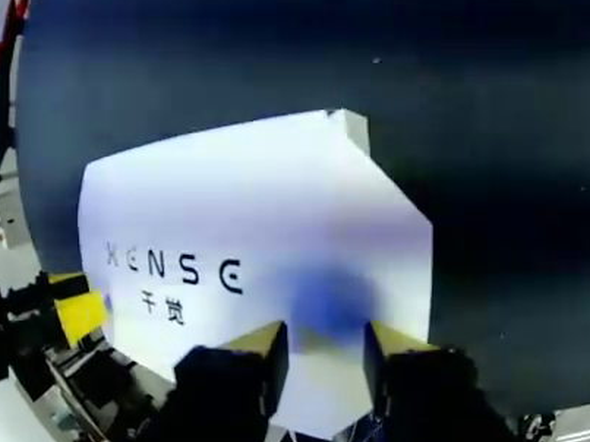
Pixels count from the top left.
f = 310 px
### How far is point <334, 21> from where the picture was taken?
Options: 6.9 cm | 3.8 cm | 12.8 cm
12.8 cm

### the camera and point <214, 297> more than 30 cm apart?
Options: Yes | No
No

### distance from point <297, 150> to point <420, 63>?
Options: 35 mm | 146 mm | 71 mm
71 mm

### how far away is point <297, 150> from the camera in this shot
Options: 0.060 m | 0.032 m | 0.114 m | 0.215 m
0.114 m

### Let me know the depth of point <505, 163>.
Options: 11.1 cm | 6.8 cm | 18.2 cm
11.1 cm

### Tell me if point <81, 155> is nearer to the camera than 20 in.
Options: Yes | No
Yes

